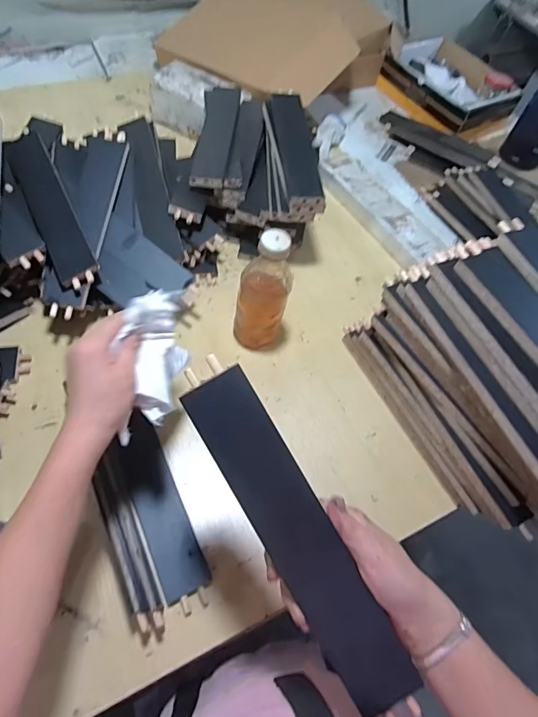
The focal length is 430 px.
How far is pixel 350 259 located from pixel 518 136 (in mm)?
609

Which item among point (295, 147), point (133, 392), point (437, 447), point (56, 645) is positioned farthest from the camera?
point (295, 147)

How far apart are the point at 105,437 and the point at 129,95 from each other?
0.94 metres

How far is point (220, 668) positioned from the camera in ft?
1.81

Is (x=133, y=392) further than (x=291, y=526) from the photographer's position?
Yes

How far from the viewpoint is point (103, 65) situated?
106.7cm

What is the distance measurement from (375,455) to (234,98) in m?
0.72

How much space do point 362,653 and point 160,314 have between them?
0.33 m

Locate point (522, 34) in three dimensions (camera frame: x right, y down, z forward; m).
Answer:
(1.020, -1.309, 1.722)

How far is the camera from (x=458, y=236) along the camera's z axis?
909 mm

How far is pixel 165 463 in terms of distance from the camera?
57.8 cm

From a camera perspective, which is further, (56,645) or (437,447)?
(437,447)

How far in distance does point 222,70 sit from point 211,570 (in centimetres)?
101.7

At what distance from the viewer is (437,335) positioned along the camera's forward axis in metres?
0.52

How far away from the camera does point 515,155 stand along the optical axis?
107.2cm

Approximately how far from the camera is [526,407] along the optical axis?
46.4cm

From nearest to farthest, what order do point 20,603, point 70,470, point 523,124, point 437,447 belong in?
point 20,603
point 70,470
point 437,447
point 523,124

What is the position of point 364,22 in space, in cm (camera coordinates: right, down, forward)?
(23.3, -82.7, 103.1)

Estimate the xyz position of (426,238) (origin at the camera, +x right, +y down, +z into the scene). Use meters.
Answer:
(0.297, -0.228, 0.823)

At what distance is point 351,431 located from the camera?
647mm

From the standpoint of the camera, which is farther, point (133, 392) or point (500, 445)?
point (500, 445)

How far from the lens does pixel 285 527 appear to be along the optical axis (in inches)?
13.83

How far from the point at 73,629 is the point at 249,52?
112.7 cm
